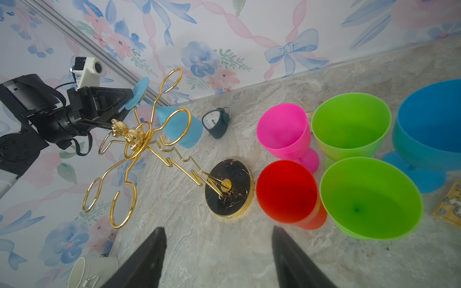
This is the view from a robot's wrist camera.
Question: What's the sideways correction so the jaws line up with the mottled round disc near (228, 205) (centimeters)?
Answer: right: 3.0 cm

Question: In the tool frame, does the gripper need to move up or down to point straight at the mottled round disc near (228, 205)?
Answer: down

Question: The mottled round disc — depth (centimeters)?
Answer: 42.9 cm

